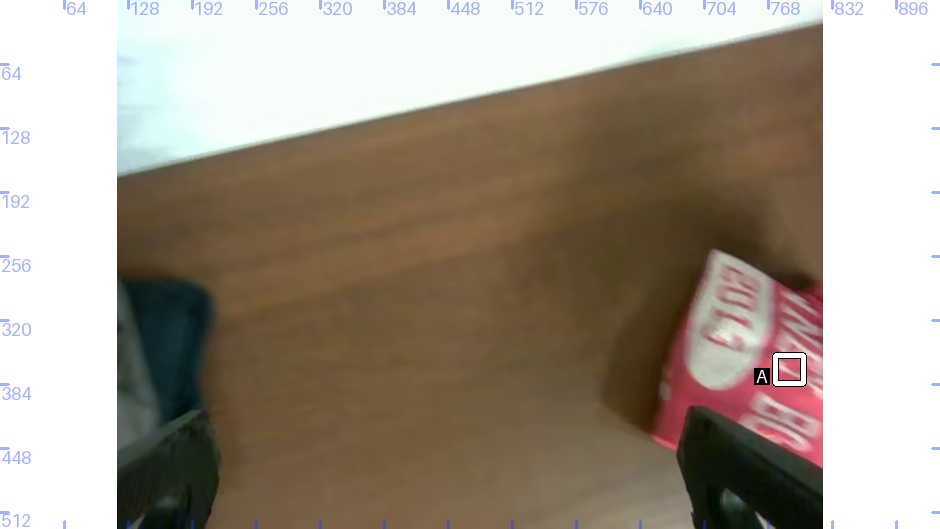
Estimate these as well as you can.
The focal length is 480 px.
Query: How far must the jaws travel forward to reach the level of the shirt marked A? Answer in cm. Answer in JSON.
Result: {"estimate_cm": 22.4}
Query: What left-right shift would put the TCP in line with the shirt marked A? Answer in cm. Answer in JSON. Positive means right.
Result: {"right_cm": 26.2}
